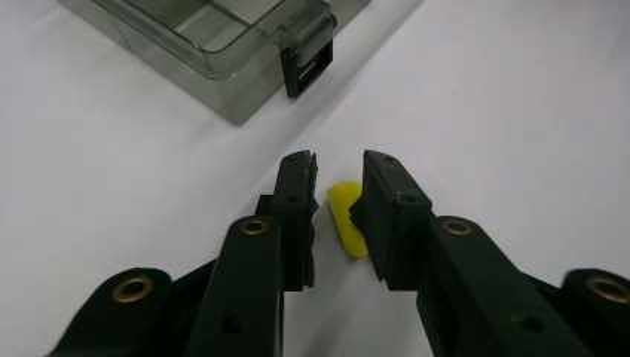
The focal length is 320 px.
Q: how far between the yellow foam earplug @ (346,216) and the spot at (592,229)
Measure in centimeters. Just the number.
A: 9.4
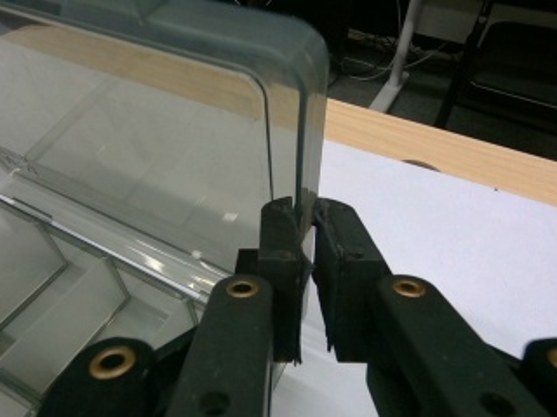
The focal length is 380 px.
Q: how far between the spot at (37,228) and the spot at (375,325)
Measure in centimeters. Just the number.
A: 19.4
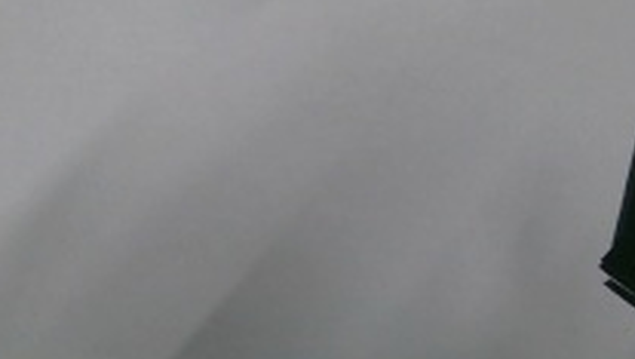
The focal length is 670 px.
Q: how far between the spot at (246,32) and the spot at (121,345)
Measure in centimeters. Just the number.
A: 7.6
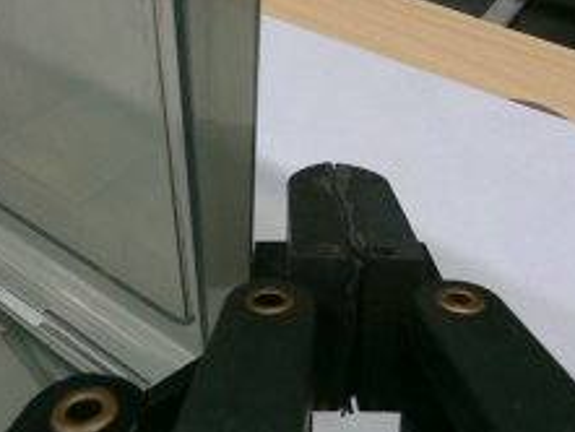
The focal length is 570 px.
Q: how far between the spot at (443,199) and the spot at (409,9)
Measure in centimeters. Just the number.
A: 17.2
